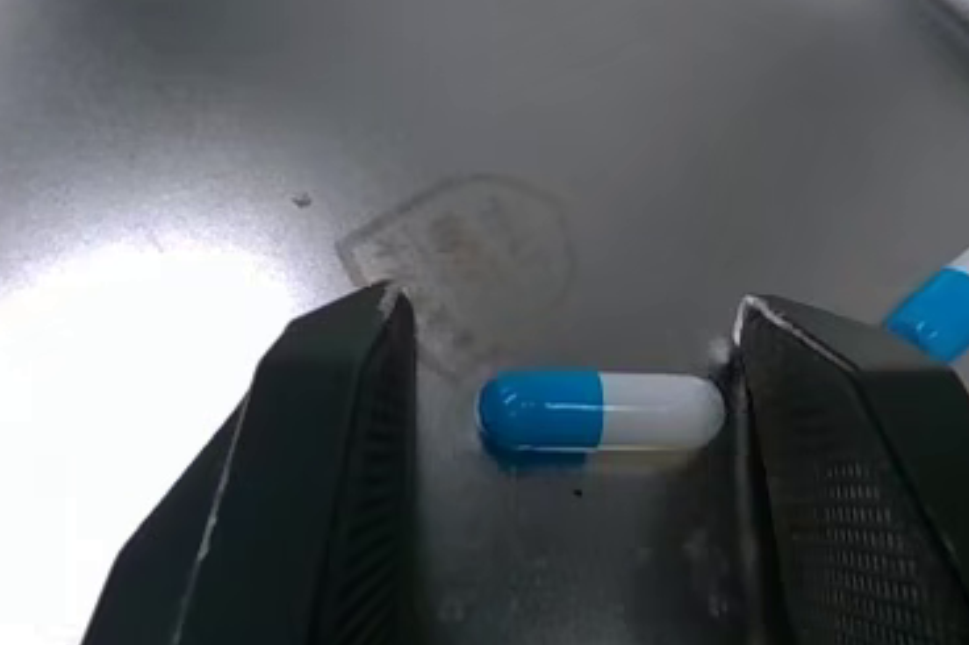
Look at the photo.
Operator: How far is the blue-white capsule located at (x=559, y=417) from where the picture was taken?
Robot: 9.8 cm.
Operator: Work out how long the blue-white capsule located at (x=559, y=417) is.
Robot: 2.4 cm.
